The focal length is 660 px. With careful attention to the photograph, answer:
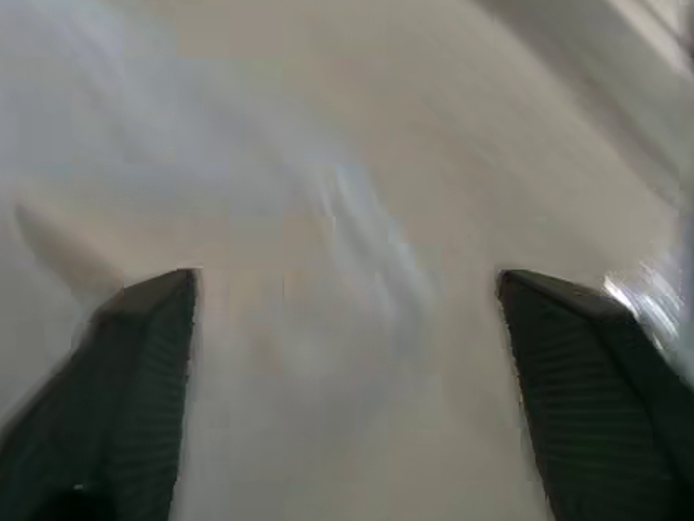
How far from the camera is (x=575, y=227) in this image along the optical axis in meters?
0.220

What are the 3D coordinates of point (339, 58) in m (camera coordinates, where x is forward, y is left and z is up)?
(0.186, 0.002, 0.058)

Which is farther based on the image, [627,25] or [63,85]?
[627,25]

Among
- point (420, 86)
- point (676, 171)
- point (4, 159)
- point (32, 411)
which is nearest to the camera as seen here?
point (32, 411)

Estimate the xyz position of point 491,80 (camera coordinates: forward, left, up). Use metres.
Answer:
(0.225, -0.049, 0.061)

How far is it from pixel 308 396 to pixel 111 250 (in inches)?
1.93

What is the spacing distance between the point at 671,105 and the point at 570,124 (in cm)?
7.7

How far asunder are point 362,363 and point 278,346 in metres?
0.020

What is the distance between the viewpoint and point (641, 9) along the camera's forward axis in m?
0.309

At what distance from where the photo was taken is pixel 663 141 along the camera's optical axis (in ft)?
0.898

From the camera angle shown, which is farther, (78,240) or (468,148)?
(468,148)

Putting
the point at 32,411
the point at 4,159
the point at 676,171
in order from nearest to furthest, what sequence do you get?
the point at 32,411
the point at 4,159
the point at 676,171

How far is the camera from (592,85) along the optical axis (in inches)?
10.24

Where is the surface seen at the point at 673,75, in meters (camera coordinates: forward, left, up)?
(0.300, -0.144, 0.082)

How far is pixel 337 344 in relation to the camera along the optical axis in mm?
142

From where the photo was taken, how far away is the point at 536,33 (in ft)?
0.825

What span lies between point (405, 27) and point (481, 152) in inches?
1.88

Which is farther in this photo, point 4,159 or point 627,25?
point 627,25

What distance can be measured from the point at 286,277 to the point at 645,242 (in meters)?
0.154

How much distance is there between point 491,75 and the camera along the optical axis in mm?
226

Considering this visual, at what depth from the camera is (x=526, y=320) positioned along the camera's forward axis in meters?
0.096

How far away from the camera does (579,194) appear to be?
0.228m
